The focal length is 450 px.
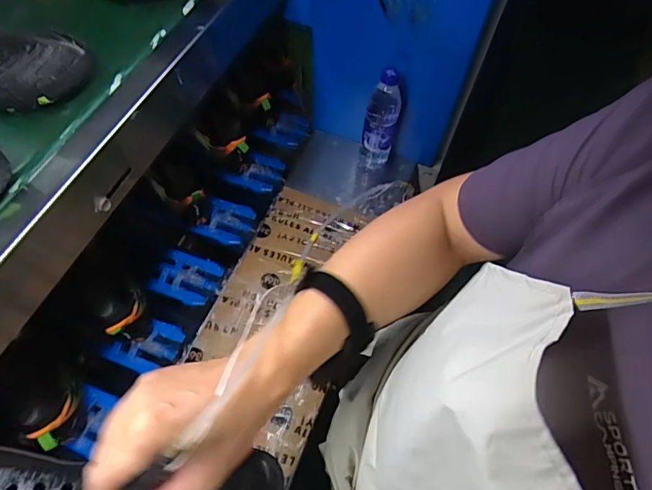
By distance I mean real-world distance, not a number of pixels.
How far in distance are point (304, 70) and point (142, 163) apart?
43.4 cm

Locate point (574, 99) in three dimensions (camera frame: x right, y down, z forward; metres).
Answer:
(0.569, -0.332, 1.023)

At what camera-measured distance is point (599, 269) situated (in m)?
0.23

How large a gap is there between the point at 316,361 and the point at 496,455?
0.521 ft

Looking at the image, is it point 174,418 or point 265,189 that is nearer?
point 174,418

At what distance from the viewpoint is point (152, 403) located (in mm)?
287

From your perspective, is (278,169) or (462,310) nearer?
(462,310)

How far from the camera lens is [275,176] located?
1042 mm

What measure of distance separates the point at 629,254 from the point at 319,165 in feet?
2.89

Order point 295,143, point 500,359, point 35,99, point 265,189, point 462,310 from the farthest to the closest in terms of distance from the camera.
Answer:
point 295,143 → point 265,189 → point 35,99 → point 462,310 → point 500,359

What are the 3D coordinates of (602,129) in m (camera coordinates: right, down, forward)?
(0.163, -0.068, 0.264)

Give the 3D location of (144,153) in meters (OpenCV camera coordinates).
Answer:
(-0.392, -0.196, 0.963)

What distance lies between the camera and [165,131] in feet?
3.18

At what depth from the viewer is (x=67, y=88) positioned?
482mm

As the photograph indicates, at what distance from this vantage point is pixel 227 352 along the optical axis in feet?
2.48

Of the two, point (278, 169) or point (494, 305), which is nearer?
point (494, 305)

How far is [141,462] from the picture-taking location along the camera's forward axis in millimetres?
273

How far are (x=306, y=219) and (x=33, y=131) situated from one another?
0.52 meters

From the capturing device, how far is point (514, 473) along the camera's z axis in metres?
0.20

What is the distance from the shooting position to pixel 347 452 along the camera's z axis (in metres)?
0.41

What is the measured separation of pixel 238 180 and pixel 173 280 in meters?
0.29

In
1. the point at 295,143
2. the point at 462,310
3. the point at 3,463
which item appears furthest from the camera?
the point at 295,143

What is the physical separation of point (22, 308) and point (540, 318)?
0.86 m
